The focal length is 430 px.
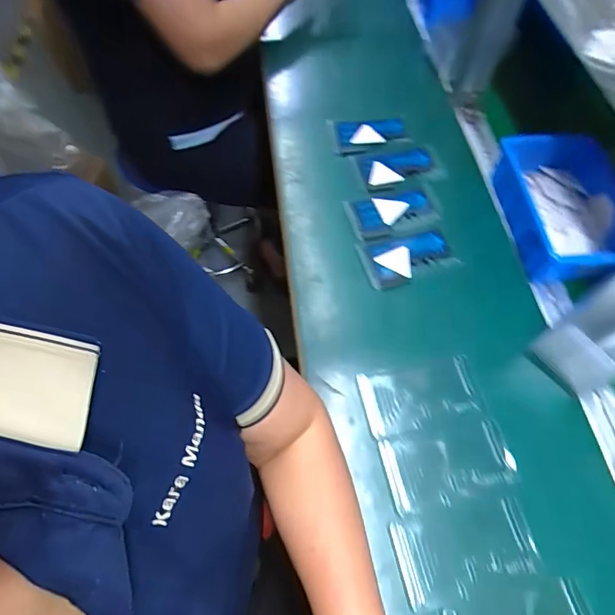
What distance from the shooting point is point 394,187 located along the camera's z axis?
1.967 feet

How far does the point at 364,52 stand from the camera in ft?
2.686

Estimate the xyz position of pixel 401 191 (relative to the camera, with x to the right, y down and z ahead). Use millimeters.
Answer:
(131, -162, 598)

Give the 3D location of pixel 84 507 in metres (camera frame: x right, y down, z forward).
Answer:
(-0.092, 0.082, 0.178)

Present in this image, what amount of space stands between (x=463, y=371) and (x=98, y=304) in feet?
1.307

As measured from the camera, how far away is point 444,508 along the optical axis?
0.418 meters

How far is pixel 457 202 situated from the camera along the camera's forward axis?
58.2 cm

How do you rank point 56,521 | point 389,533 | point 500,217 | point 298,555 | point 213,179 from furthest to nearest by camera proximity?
point 213,179
point 500,217
point 389,533
point 298,555
point 56,521

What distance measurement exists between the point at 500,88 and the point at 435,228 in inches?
10.12

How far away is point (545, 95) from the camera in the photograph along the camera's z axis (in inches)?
24.91

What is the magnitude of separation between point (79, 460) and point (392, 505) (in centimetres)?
32.7

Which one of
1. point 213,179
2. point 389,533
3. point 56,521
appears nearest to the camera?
point 56,521

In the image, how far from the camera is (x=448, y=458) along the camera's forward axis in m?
0.437

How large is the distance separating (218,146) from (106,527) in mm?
780

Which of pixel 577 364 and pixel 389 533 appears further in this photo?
pixel 577 364

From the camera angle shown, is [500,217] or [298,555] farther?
[500,217]

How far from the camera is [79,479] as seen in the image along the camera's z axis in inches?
6.96

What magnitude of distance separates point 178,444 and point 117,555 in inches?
2.43

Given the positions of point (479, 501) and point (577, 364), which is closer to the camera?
point (479, 501)

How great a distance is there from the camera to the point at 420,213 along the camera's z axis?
57.8 centimetres

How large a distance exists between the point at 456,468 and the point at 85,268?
0.390 m

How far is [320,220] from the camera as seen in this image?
0.590 meters

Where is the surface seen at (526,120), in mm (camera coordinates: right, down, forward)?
(343, -292, 674)
